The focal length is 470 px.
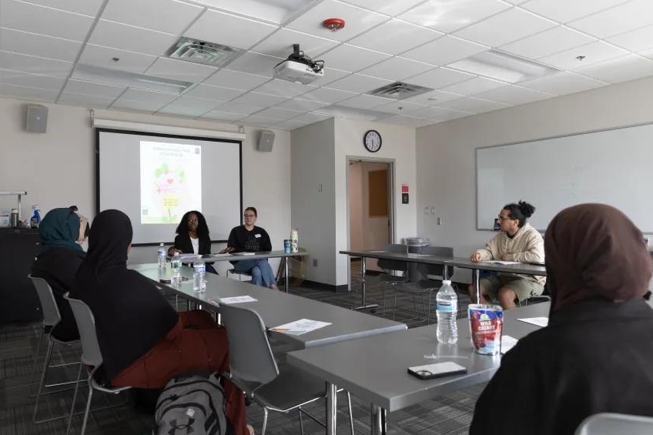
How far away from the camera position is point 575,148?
553 cm

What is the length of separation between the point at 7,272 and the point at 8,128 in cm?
186

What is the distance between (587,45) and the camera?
4064mm

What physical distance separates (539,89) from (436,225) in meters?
2.59

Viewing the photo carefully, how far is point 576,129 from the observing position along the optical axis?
217 inches

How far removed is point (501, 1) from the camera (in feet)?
10.6

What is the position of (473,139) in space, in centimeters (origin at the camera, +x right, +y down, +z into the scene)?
(209, -111, 670)

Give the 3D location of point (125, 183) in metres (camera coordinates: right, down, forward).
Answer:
(-2.66, -0.45, 6.24)

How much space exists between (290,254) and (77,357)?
7.82 feet

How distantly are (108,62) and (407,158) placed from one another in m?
4.64

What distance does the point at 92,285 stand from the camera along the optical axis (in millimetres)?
2016

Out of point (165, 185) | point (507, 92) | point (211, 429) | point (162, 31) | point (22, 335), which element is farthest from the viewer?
point (165, 185)

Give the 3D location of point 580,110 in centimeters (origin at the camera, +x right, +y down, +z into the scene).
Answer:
(297, -125, 549)

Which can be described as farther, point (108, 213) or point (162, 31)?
point (162, 31)

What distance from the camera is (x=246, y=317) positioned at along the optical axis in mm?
1719

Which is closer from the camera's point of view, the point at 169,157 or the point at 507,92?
the point at 507,92

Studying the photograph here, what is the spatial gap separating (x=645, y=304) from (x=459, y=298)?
17.7ft

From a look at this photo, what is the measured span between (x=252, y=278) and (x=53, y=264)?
8.97 feet

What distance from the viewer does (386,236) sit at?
9.10 metres

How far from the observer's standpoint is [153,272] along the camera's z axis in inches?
152

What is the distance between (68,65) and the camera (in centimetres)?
445

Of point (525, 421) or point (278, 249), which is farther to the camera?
point (278, 249)

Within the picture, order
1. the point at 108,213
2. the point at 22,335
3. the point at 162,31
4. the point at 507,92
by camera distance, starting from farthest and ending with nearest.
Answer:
the point at 507,92, the point at 22,335, the point at 162,31, the point at 108,213
